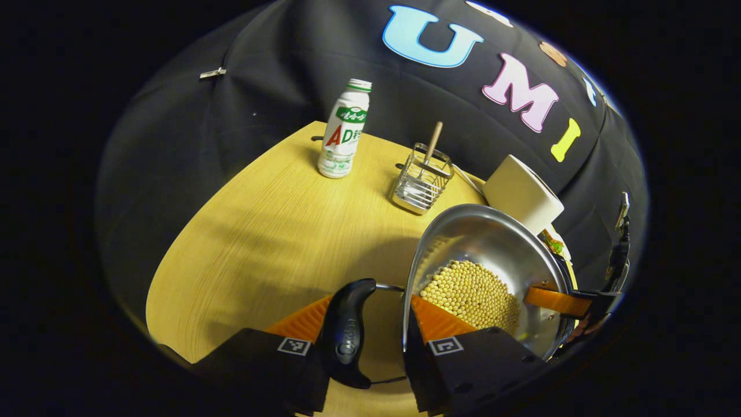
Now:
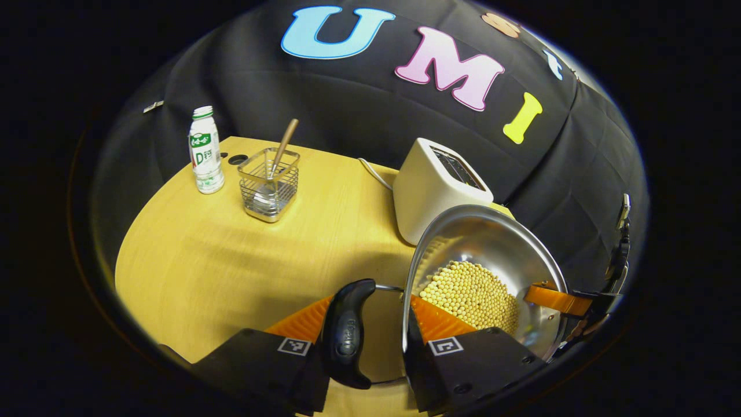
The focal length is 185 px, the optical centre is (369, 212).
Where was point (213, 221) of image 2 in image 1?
[360, 211]
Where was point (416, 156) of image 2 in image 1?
[509, 171]
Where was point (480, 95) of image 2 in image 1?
[540, 119]
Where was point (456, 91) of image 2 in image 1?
[524, 114]
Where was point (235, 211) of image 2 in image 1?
[381, 202]
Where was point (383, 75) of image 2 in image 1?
[472, 90]
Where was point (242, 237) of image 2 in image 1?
[402, 229]
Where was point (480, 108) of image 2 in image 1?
[538, 129]
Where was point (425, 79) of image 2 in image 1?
[503, 100]
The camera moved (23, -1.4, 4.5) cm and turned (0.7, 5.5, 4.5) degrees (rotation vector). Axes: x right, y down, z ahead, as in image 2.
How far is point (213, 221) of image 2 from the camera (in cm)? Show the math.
In image 1: (360, 211)
Lens distortion: too large to triangulate
Estimated depth ≈ 23.8 cm
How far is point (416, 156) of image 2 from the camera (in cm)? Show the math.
In image 1: (509, 171)
Lens distortion: too large to triangulate
Estimated depth ≈ 35.0 cm
